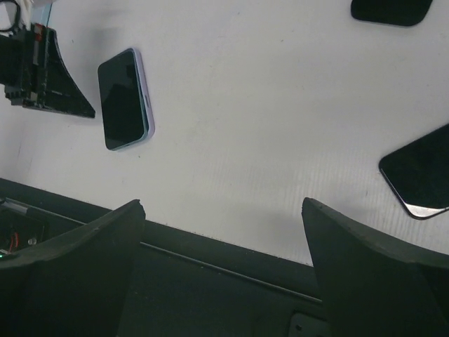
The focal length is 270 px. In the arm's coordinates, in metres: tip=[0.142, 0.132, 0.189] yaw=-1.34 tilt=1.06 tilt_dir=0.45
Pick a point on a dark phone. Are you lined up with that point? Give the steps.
Dark phone: pixel (407, 13)
Spot straight below the gripper: (281, 203)
Offset right in the picture ≈ 0.143 m
Offset up in the picture ≈ 0.199 m
Picture right, in the arm's axes = (cos(yaw), sin(yaw)) = (cos(-1.34), sin(-1.34)) = (0.229, -0.973)
Picture up, in the arm's axes = (-sin(yaw), cos(yaw)) = (0.973, 0.229)
Move = offset right × picture right + offset up × picture up = 0.143 × (0.229, -0.973) + 0.199 × (0.973, 0.229) = (0.226, -0.094) m
New position = tip + move = (0.142, 0.132) + (0.226, -0.094) = (0.368, 0.038) m
Length of the move = √(0.226² + (-0.094)²) = 0.245 m
Lined up (within 0.02 m)? 0.245 ≥ 0.02, so no
